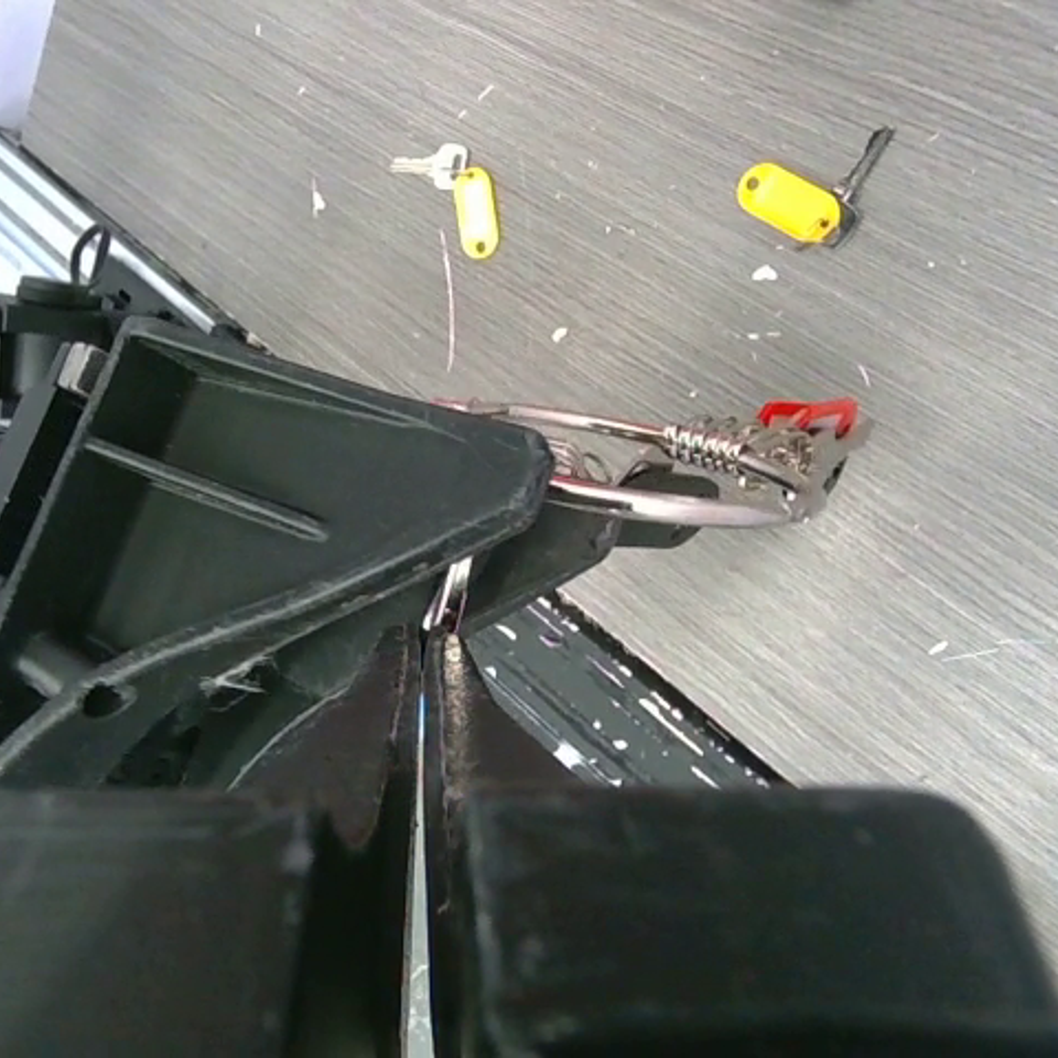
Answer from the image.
With the camera unmoved, the horizontal direction the yellow key located at (796, 208) must move in to be centred is left.
direction to move the yellow-tagged key located at (474, 192) to reach the yellow key located at (796, 208), left or right: right
